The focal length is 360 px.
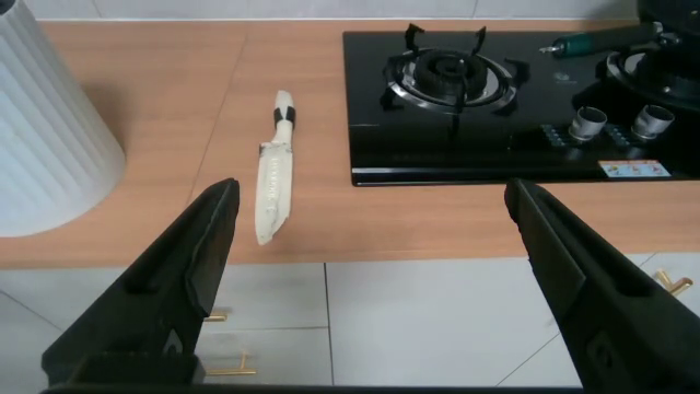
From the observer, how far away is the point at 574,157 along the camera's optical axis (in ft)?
1.424

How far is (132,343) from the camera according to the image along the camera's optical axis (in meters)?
0.066

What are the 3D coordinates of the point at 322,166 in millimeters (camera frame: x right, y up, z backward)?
(-30, 33, -421)

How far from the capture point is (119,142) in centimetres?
44.2

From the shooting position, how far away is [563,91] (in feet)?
1.677

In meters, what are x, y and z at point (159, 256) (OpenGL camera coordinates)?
(-0.047, -0.015, -0.088)

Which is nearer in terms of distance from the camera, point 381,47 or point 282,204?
point 282,204

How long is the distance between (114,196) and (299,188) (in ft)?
0.669

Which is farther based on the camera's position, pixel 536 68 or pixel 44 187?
pixel 536 68

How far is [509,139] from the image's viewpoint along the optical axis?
1.474ft

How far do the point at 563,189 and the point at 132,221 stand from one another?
1.565ft

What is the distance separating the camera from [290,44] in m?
0.583

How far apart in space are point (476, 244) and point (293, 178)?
8.26 inches

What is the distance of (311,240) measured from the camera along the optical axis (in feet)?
1.193

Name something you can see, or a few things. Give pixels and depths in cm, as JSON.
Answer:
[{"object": "knife", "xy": [273, 180], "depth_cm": 38.9}]

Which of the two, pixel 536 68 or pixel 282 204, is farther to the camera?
pixel 536 68

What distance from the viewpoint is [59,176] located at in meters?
0.360
